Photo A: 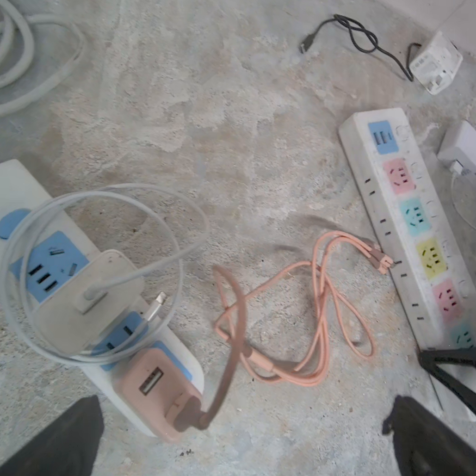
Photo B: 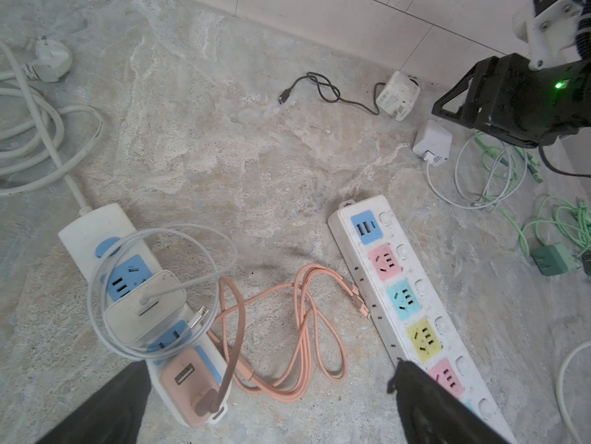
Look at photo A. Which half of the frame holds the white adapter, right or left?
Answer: Right
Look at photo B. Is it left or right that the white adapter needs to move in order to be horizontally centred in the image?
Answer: Left
